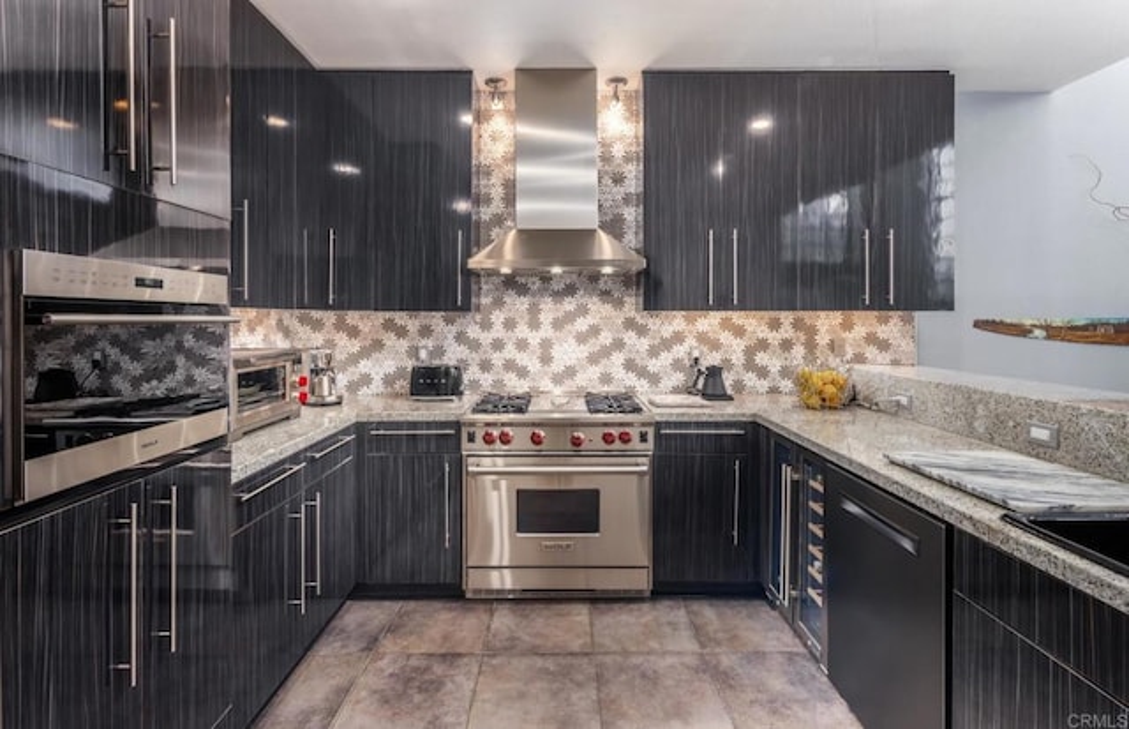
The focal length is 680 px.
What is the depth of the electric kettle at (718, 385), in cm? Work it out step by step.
Endpoints: (716, 365), (716, 400)
True span ≈ 19.3 cm
Apparent span = 400 - 365 = 35 px
Distance from the camera = focal length · true span / apparent span = 680 · 19.3 / 35 = 375.0 cm
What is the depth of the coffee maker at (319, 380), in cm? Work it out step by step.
Endpoints: (317, 348), (325, 405)
True span ≈ 30.0 cm
Apparent span = √((325 - 317)² + (405 - 348)²) = 58 px
Distance from the camera = focal length · true span / apparent span = 680 · 30.0 / 58 = 351.7 cm
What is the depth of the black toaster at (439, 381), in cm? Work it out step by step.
Endpoints: (409, 381), (463, 381)
True span ≈ 29.1 cm
Apparent span = 463 - 409 = 54 px
Distance from the camera = focal length · true span / apparent span = 680 · 29.1 / 54 = 366.4 cm
